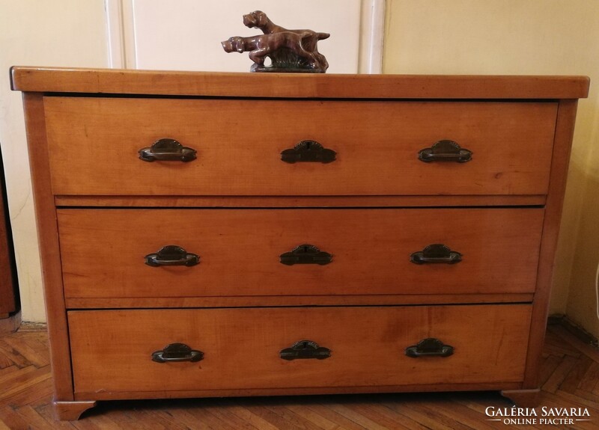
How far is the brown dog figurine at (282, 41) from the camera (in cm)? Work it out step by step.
Endpoints: (230, 37), (327, 69)
Actual span ≈ 24.2 cm
Span in pixels = sqrt((327 - 230)^2 + (69 - 37)^2) = 102 px
Focal length ≈ 420 px
Distance = focal length * actual span / span in pixels = 420 * 24.2 / 102 = 99.6 cm
